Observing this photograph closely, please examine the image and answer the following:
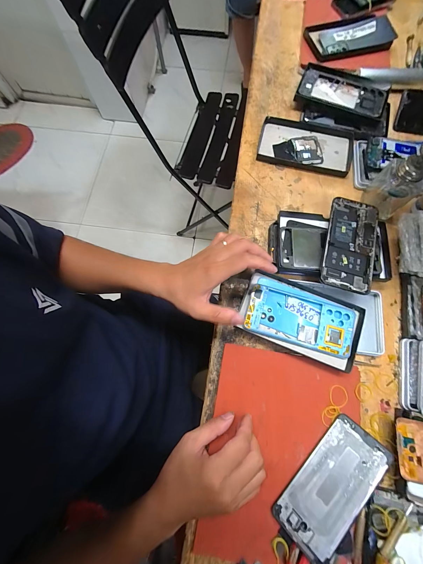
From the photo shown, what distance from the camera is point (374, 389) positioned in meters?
0.339

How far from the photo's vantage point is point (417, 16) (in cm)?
56.6

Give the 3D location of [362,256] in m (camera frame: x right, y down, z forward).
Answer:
(0.232, -0.039, 0.362)

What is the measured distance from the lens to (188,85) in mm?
1458

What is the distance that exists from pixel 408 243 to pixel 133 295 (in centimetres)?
51.2

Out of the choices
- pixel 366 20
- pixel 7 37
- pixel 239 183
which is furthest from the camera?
pixel 7 37

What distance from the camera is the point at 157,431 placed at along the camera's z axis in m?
0.454

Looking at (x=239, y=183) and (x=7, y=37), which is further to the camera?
(x=7, y=37)

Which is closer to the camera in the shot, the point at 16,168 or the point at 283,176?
the point at 283,176

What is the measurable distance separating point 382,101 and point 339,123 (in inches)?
3.42

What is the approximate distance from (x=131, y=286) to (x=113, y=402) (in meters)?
0.181

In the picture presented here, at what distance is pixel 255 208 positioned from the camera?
433 mm

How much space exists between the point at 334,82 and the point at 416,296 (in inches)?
17.67

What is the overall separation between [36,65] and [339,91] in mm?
1457

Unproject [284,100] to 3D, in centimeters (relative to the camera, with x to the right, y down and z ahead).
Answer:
(15.4, -37.7, 50.4)

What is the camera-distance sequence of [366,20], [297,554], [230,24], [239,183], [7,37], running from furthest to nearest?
[230,24] → [7,37] → [366,20] → [239,183] → [297,554]

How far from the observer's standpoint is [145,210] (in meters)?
1.238

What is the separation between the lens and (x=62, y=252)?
0.372 m

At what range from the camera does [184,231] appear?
1.148 metres

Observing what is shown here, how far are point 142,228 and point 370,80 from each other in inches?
39.08

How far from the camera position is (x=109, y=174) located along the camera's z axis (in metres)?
1.249

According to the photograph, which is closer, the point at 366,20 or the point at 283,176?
the point at 283,176

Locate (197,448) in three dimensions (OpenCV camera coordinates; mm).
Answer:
(-17, 202, 283)
